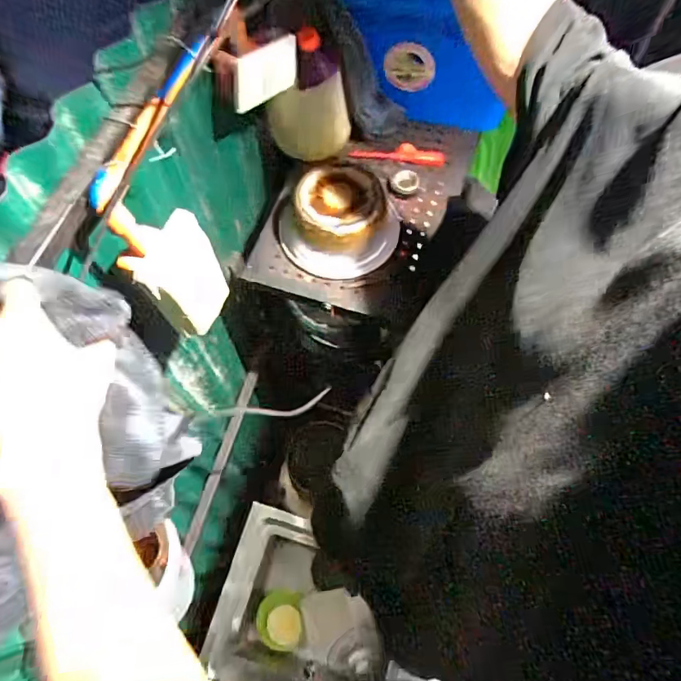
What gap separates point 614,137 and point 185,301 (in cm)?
44.3

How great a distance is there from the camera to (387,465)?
491 millimetres

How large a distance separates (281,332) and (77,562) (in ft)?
2.610

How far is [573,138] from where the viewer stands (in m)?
0.365

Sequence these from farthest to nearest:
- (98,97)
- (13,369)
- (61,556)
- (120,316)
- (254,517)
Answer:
1. (254,517)
2. (98,97)
3. (120,316)
4. (13,369)
5. (61,556)

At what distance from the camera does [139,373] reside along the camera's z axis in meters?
0.392

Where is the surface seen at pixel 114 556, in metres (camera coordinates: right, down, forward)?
(-0.132, 0.126, 0.270)

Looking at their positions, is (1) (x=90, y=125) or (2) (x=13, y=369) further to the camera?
(1) (x=90, y=125)

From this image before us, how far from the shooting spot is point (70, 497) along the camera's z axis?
26.6cm

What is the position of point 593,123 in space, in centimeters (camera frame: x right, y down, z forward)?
(18.7, -16.1, 35.1)

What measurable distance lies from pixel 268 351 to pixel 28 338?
759 mm

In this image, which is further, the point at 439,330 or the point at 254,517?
the point at 254,517

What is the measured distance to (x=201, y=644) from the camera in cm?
128.4

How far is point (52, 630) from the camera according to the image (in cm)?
22.8

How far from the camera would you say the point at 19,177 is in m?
0.412

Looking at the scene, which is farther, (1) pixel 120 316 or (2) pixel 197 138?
(2) pixel 197 138

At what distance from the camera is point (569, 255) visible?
34.5 centimetres

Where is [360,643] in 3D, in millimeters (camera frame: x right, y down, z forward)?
(55, 835, 1290)

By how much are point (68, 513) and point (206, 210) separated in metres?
0.646

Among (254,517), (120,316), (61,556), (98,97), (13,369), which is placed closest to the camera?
(61,556)

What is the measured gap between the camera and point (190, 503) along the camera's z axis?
1.045 m

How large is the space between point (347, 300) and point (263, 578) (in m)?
0.996

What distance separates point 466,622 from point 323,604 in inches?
48.41
